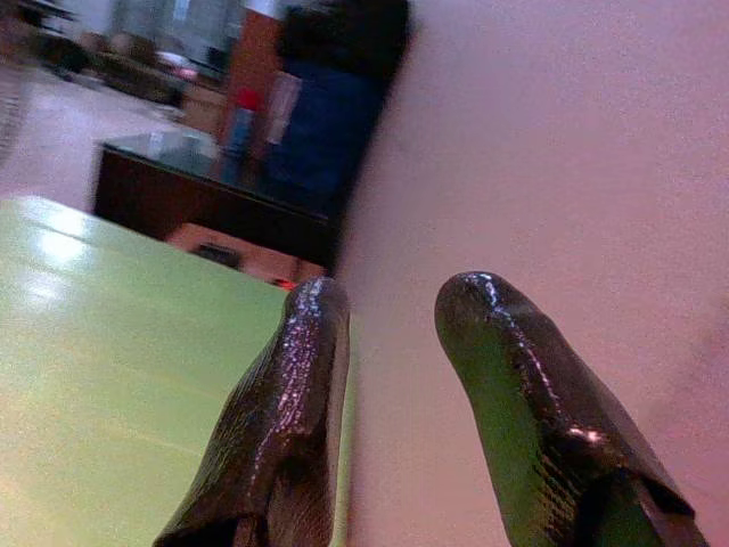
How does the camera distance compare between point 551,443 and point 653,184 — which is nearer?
point 551,443

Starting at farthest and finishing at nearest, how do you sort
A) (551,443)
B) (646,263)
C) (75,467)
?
(75,467) → (646,263) → (551,443)

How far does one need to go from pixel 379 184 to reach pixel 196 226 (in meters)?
0.420

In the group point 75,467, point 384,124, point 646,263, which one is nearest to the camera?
point 646,263

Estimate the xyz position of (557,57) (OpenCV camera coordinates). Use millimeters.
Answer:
(113, -123, 272)

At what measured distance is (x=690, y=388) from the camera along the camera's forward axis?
0.424 feet

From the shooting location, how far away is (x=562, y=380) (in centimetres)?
6.6

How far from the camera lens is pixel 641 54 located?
19.6 cm

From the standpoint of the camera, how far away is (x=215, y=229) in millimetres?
978

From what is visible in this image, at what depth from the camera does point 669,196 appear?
0.159 metres

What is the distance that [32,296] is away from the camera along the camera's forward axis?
0.418m

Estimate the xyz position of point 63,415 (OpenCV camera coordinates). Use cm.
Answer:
(-20.8, 10.3, 31.9)

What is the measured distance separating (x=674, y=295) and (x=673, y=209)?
0.032 metres

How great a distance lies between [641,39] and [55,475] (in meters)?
0.388

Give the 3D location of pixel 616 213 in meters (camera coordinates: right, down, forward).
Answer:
(0.099, -0.021, 0.182)

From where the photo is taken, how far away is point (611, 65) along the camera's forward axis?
21.7 centimetres

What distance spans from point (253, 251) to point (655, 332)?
0.822 meters

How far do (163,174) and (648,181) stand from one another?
0.918 m

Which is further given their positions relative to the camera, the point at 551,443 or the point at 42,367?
the point at 42,367

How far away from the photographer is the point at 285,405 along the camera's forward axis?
6.2cm

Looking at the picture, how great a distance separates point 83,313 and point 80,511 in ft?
0.678

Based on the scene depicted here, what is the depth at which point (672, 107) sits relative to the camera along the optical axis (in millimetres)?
171

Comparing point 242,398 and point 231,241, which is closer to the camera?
point 242,398
